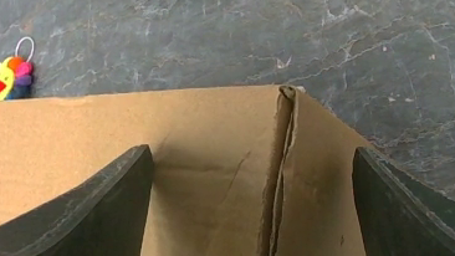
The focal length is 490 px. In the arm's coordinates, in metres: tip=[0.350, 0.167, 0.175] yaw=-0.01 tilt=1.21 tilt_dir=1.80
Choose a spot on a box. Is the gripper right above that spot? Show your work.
Box: at (252, 237)
Spot straight below the gripper: (253, 158)
Error right in the picture ≈ 0.011 m
Error up in the picture ≈ -0.023 m
Picture right, in the arm's axes = (cos(yaw), sin(yaw)) = (cos(-0.01), sin(-0.01)) = (1.000, -0.010)
Picture up, in the arm's axes = (-sin(yaw), cos(yaw)) = (0.010, 1.000)
Move = error right × picture right + error up × picture up = 0.011 × (1.000, -0.010) + (-0.023) × (0.010, 1.000) = (0.011, -0.023) m
Goal = tip + move = (0.350, 0.167) + (0.011, -0.023) = (0.361, 0.144) m
Length of the move = √(0.011² + (-0.023)²) = 0.025 m
Lined up (within 0.02 m)? 0.025 ≥ 0.02, so no
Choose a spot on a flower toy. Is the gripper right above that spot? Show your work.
Flower toy: at (9, 80)
Spot straight below the gripper: (253, 158)
Error right in the picture ≈ -0.388 m
Error up in the picture ≈ 0.127 m
Picture right, in the arm's axes = (cos(yaw), sin(yaw)) = (cos(-0.01), sin(-0.01)) = (1.000, -0.010)
Picture up, in the arm's axes = (-sin(yaw), cos(yaw)) = (0.010, 1.000)
Move = error right × picture right + error up × picture up = -0.388 × (1.000, -0.010) + 0.127 × (0.010, 1.000) = (-0.387, 0.131) m
Goal = tip + move = (0.350, 0.167) + (-0.387, 0.131) = (-0.037, 0.298) m
Length of the move = √((-0.387)² + 0.131²) = 0.409 m
Lined up (within 0.02 m)? 0.409 ≥ 0.02, so no
